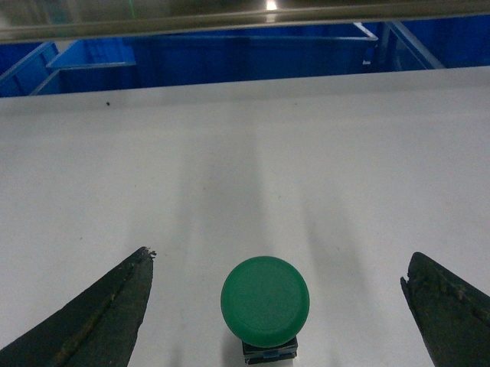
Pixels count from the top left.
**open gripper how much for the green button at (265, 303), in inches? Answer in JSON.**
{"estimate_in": 1.5}

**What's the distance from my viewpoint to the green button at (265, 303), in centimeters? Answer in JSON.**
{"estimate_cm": 12.8}

